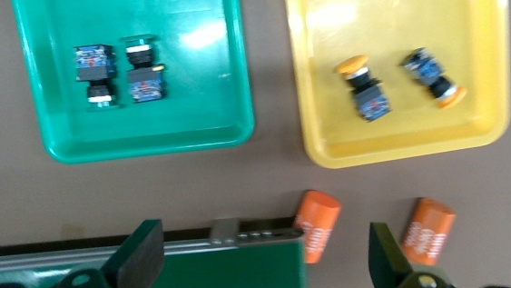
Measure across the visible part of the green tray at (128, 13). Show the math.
True size ~ 25.3 cm
Endpoints: (18, 26), (238, 1)
Apparent size = sqrt((238 - 18)**2 + (26 - 1)**2) = 221 px
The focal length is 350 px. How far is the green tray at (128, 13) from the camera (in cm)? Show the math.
Depth = focal length * true size / apparent size = 350 * 25.3 / 221 = 40.1 cm
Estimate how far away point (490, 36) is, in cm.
44.1
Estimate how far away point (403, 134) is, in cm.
47.1
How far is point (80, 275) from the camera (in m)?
0.106
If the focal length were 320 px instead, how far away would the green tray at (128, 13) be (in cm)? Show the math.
Depth = focal length * true size / apparent size = 320 * 25.3 / 221 = 36.6 cm
